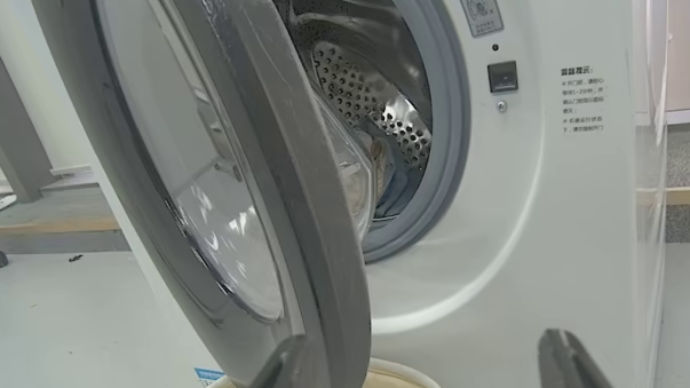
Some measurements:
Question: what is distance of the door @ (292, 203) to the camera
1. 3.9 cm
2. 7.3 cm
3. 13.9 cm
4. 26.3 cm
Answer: 4

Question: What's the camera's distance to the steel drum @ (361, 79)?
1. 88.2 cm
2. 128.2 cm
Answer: 1

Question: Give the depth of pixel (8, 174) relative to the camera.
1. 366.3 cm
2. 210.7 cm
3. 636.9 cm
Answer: 2

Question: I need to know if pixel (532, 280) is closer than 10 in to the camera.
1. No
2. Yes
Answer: 1

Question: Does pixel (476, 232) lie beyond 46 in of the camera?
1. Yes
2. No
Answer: 2

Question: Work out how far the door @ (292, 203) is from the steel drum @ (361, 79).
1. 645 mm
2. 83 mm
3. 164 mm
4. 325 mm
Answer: 1

